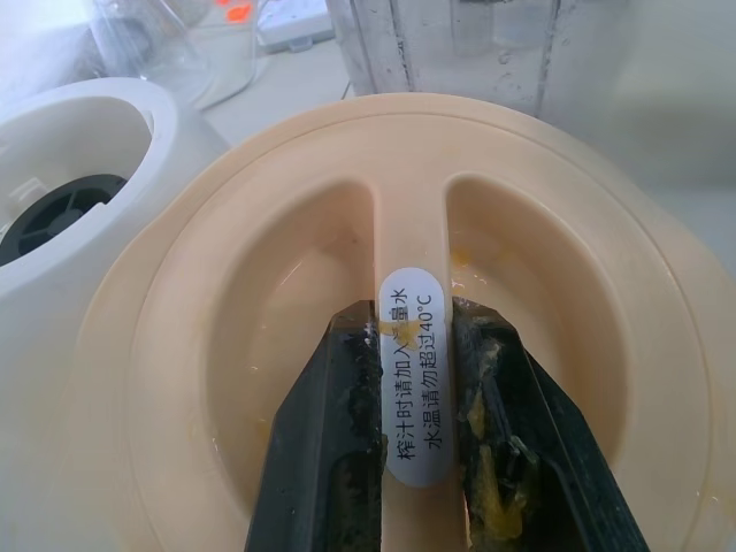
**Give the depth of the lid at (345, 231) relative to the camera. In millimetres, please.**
117 mm

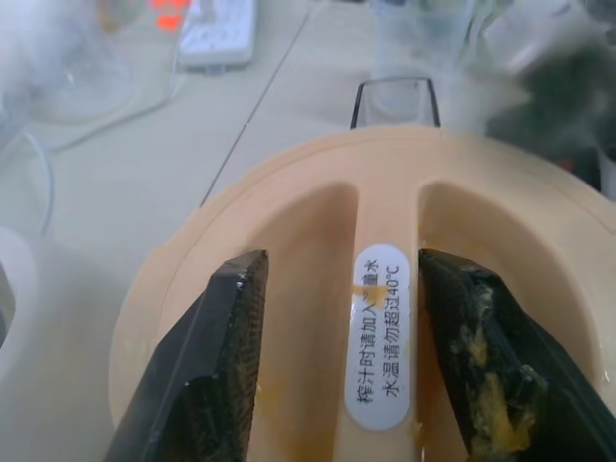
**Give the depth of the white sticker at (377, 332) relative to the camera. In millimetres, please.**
84 mm

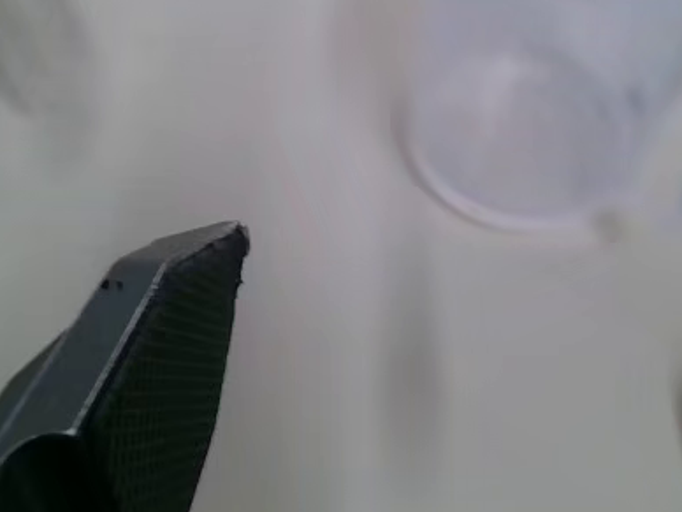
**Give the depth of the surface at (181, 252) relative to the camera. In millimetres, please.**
82 mm

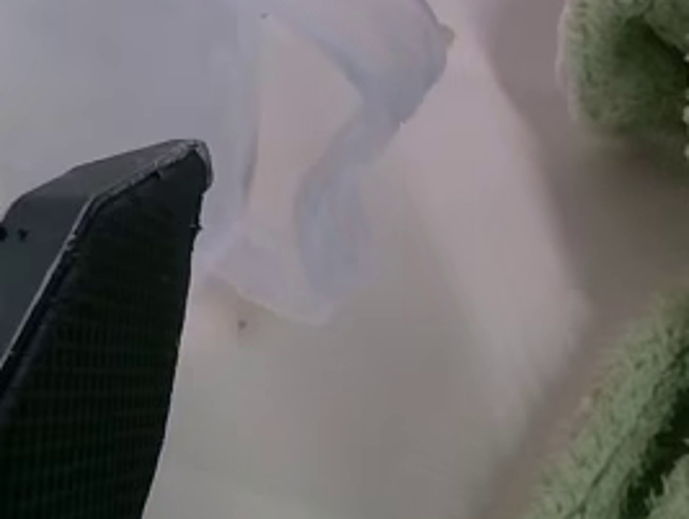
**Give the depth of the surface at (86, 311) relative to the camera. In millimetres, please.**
73 mm

